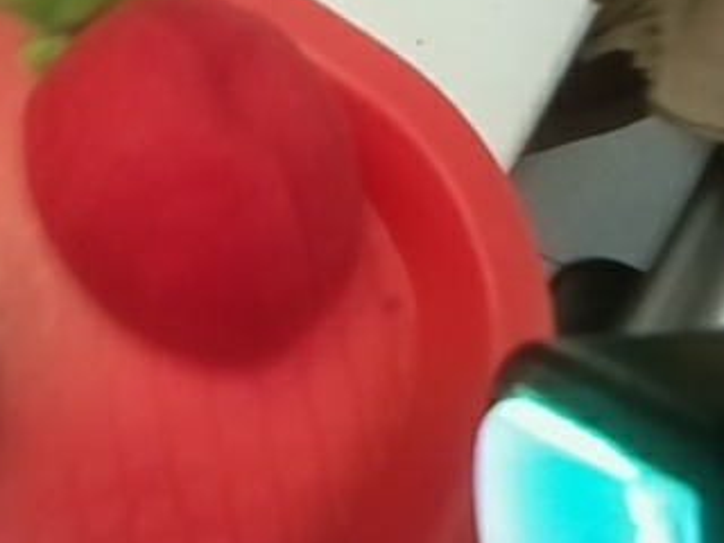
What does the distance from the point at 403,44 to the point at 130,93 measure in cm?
6.9

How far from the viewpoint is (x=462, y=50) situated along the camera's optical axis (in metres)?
0.15

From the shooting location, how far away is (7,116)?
12.1 centimetres

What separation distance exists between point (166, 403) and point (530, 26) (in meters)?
0.10

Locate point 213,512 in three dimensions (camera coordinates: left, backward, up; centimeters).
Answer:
(2.4, -12.4, -4.0)

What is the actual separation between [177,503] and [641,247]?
0.09m

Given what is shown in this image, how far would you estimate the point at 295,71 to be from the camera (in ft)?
0.34

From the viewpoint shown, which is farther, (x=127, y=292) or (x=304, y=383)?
(x=304, y=383)

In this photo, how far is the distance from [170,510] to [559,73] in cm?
11.0

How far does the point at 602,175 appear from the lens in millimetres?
145

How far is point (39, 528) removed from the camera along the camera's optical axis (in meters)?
0.12

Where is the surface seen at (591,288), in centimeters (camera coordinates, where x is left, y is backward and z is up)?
(-4.1, -14.2, -0.3)

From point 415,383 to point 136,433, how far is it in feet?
0.16

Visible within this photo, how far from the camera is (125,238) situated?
9.5cm

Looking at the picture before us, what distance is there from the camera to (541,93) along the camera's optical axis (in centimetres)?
15.1

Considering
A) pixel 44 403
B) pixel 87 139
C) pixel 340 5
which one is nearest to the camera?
pixel 87 139

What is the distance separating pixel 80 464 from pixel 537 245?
83 millimetres

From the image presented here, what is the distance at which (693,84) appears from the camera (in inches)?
5.52

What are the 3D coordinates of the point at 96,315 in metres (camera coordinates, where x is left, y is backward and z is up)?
(0.044, -0.122, -0.008)

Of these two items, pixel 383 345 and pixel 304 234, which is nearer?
pixel 304 234

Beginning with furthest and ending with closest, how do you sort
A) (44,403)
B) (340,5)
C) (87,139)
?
(340,5)
(44,403)
(87,139)

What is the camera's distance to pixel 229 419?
126 millimetres
